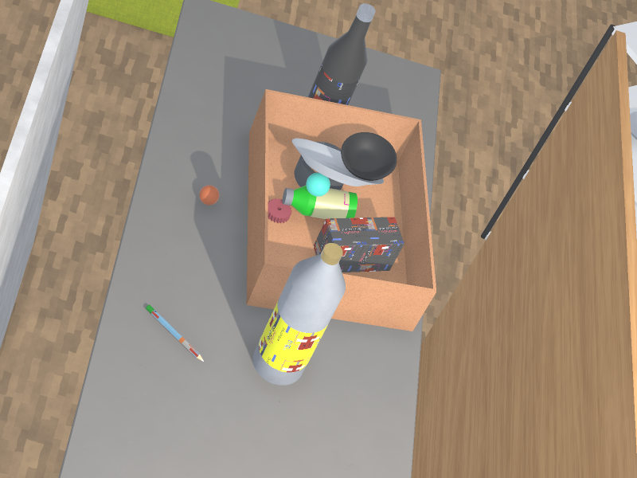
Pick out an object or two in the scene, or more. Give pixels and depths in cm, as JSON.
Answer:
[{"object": "bottle", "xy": [322, 204], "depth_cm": 252.5}]

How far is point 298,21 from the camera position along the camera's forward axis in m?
4.304

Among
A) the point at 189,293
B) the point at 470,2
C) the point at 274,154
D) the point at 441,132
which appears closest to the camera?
the point at 189,293

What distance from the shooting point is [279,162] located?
103.26 inches

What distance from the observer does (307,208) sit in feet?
8.279

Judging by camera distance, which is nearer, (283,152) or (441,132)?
(283,152)

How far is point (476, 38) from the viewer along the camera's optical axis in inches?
177.30

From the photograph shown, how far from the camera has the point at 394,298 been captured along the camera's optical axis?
239.5 cm

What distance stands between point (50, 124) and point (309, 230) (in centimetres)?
59.1

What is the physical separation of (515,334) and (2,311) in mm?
1061

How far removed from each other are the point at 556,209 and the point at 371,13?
640mm

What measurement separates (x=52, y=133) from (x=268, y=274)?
0.797 metres

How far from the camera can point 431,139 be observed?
2.786m

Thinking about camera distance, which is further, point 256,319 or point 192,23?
point 192,23

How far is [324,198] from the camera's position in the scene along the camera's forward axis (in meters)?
2.526

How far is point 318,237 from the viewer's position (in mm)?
2499

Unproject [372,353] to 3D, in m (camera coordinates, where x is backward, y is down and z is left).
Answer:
(-2.417, 0.196, -0.092)

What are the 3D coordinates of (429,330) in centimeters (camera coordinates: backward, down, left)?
(-370.8, 23.9, -29.2)
